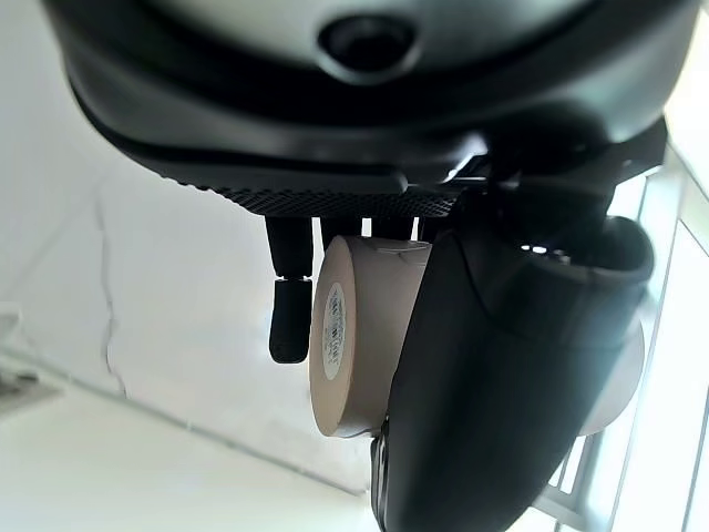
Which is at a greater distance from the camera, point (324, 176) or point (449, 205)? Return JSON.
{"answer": "point (449, 205)"}
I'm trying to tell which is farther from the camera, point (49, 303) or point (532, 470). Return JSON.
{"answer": "point (49, 303)"}
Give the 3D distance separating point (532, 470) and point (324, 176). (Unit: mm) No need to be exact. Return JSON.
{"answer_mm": 70}
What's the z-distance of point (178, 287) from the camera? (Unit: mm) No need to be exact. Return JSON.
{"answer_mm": 702}
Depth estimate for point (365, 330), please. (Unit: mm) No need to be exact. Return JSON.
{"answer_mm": 88}
